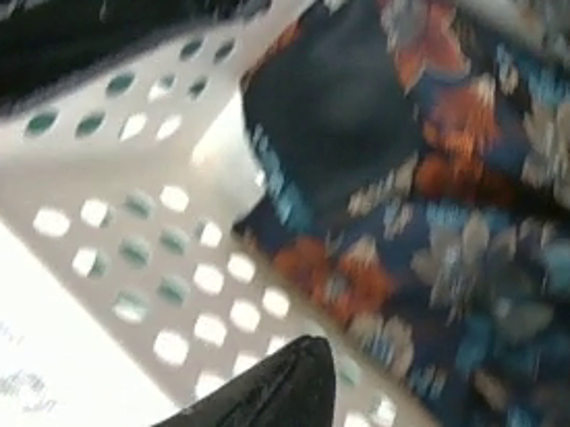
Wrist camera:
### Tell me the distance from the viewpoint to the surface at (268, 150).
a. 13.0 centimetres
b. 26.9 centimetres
b

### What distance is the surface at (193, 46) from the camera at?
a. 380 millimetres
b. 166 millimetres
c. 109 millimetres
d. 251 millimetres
d

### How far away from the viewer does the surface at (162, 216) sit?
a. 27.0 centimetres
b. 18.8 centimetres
a

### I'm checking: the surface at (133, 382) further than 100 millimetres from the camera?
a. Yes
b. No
a

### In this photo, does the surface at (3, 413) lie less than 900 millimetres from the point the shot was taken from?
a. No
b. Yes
b

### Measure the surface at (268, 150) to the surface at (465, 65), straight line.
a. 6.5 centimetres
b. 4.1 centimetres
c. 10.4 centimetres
a

